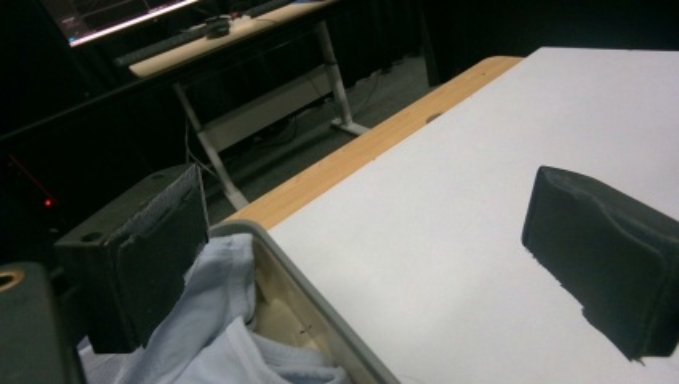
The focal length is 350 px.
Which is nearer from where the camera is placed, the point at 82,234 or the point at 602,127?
the point at 82,234

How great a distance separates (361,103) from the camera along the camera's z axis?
224.6 centimetres

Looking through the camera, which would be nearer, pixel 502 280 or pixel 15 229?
pixel 502 280

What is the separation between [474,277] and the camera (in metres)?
0.275

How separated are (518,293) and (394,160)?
22.3cm

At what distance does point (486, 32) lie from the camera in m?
1.228

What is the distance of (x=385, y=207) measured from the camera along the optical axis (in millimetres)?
371

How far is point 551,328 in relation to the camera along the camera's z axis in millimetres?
229

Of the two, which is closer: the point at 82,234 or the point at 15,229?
the point at 82,234

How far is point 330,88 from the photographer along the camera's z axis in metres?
1.930

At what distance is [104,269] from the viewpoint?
0.198ft

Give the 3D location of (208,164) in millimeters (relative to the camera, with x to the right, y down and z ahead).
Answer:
(-631, -136, 1680)

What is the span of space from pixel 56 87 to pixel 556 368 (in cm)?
153.2

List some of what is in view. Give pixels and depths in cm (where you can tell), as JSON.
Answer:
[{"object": "cloth", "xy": [216, 336]}, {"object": "bin wall", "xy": [321, 301], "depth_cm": 18.4}]

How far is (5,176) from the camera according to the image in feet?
4.480

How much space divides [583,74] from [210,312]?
55.9 centimetres

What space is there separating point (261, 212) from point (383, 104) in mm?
1797

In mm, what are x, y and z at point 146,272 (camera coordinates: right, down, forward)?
(-39, 16, 70)
